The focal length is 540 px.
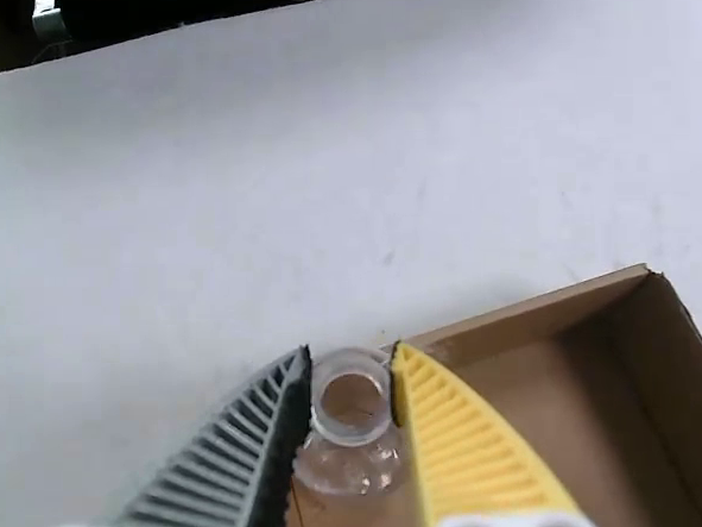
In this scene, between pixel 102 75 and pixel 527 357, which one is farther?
pixel 102 75

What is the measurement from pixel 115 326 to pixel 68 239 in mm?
59

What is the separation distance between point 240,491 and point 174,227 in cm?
21.6

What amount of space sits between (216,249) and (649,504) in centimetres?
22.5

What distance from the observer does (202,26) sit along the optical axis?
0.348m

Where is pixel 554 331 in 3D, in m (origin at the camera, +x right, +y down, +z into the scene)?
(0.091, 0.030, 0.242)

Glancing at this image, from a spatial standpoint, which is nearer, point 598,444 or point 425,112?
point 598,444

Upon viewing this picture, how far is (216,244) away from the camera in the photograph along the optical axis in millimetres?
276

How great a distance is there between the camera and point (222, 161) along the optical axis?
0.988 feet

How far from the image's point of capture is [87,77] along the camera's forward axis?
13.08 inches

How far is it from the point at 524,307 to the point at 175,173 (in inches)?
7.90

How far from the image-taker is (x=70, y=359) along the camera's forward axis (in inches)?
9.86

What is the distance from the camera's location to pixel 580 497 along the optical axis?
21.9cm

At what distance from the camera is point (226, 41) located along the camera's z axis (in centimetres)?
34.3

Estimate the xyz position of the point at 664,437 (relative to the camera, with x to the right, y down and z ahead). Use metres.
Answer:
(0.131, 0.072, 0.224)

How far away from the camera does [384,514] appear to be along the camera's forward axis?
8.79 inches

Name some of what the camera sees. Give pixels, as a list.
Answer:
- clear bottle (345,458)
